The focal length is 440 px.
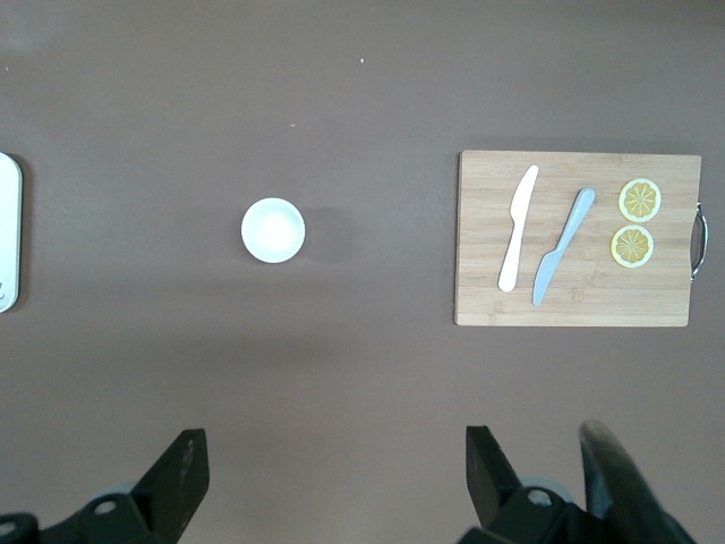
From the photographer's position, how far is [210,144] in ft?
1.934

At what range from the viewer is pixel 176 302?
60.7cm

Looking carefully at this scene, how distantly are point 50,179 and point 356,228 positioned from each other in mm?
420

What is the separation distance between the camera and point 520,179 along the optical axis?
1.944ft

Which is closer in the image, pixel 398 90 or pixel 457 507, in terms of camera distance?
pixel 398 90

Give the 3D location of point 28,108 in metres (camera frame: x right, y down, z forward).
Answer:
(-0.449, -0.221, 0.580)

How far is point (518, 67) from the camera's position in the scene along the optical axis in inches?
23.14

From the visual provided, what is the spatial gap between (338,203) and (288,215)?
0.288 feet

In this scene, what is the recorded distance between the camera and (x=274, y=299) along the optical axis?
60.9 cm

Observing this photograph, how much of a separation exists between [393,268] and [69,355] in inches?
18.53

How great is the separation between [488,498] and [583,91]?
2.042 feet

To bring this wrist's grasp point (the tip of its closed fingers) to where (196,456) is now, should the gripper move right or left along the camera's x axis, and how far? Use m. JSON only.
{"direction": "left", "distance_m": 0.043}

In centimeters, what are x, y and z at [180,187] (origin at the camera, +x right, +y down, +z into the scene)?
(-25.1, -11.7, 59.4)

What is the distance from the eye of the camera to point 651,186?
1.955 ft

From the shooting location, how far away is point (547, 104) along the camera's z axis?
593mm

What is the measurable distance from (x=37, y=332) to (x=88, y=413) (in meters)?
0.133

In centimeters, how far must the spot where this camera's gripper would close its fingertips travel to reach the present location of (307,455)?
51.1

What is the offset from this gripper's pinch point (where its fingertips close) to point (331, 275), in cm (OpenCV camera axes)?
(-3.6, -5.7, 44.4)

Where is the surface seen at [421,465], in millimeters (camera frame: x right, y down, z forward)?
(82, 277, 633)

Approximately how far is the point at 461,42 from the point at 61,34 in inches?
20.84

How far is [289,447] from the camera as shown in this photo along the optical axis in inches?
24.69

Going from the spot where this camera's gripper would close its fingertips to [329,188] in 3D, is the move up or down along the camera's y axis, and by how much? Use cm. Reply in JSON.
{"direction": "up", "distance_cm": 17.6}

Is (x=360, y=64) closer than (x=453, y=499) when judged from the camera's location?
Yes

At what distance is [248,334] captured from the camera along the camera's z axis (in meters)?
0.612
